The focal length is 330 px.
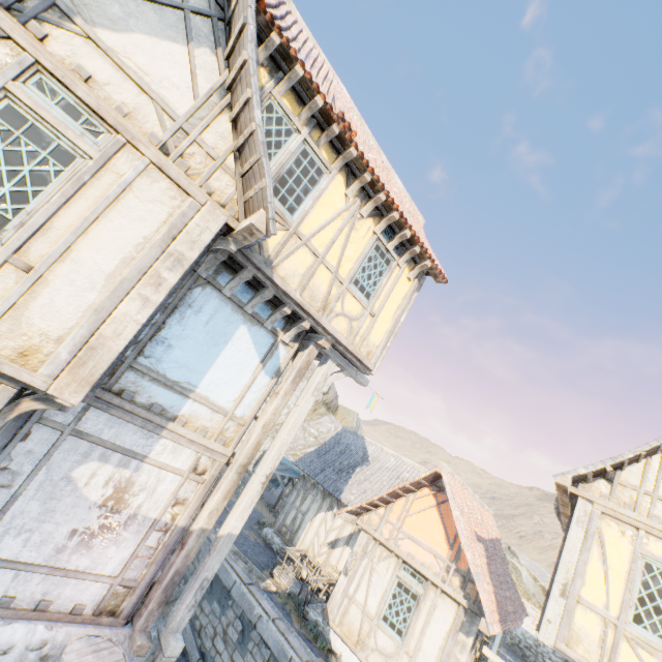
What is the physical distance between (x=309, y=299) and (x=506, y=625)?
10.6 meters

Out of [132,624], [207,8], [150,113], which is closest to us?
[150,113]

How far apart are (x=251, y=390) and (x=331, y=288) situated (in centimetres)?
256

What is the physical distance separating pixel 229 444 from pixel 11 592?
333 centimetres

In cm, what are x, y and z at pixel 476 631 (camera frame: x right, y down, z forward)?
(387, 801, 882)

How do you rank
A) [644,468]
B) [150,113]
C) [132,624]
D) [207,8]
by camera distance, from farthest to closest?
[644,468] > [132,624] > [207,8] > [150,113]

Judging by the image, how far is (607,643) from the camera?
6.38 metres

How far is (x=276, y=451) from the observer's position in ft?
22.1

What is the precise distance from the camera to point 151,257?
164 inches

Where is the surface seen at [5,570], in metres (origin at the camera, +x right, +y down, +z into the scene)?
(-4.40, 3.24, 4.48)

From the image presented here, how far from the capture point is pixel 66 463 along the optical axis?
15.7 ft

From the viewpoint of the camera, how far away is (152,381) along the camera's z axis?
5.36 m

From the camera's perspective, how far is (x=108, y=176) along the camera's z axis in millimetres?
3910

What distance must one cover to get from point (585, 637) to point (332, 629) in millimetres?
7106

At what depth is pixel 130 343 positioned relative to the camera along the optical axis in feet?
14.2

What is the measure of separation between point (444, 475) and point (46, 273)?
10546 mm

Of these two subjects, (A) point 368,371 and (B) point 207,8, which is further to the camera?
(A) point 368,371

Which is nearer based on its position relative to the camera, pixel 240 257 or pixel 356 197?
pixel 240 257

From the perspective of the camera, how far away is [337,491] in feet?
49.0

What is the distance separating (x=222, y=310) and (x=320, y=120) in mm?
3913

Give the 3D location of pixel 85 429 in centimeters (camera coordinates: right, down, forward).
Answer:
(-362, 145, 488)

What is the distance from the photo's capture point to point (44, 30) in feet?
12.1
